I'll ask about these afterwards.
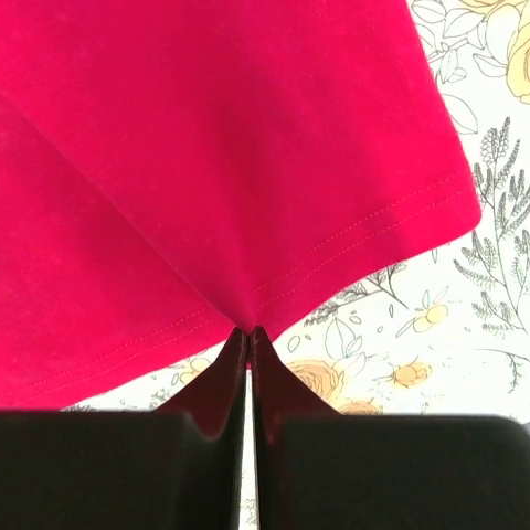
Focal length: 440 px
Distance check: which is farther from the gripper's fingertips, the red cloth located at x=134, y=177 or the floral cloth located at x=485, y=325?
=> floral cloth
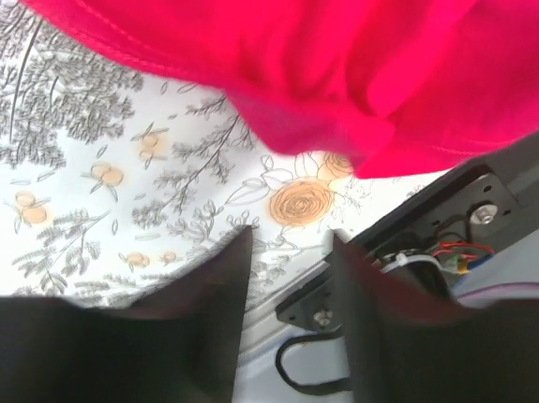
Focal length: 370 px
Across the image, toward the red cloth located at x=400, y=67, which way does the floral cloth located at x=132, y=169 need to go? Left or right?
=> right
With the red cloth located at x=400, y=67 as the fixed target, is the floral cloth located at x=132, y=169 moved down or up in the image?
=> up
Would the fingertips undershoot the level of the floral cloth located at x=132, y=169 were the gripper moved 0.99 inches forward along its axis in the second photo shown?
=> yes
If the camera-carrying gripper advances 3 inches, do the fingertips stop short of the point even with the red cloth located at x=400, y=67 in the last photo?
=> no
